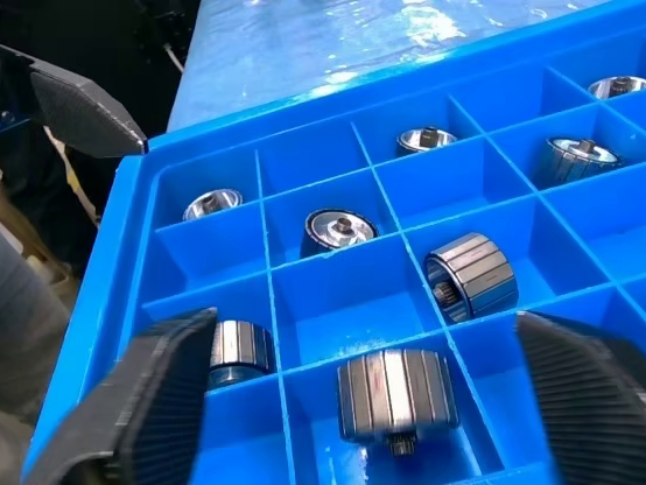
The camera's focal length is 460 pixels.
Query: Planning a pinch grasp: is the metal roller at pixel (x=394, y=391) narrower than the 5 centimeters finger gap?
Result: Yes.
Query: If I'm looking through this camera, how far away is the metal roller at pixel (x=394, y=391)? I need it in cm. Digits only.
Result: 13.4
